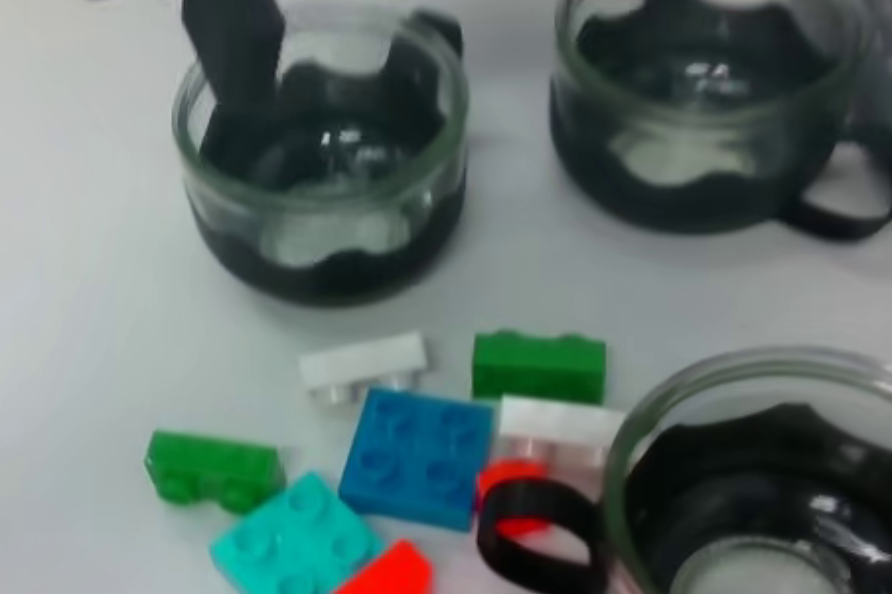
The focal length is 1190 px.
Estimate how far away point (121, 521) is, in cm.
29.1
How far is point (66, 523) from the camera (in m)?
0.29
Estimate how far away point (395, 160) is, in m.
0.34
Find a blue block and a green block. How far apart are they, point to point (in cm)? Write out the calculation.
Blue block: at (421, 448), depth ≈ 28.3 cm
Green block: at (192, 468), depth ≈ 28.4 cm
Gap across the image ≈ 5.5 cm
Depth gap = 28.4 − 28.3 = 0.1 cm
Total distance = √(gap across the image² + depth gap²) = √(5.5² + 0.1²) = 5.5 cm
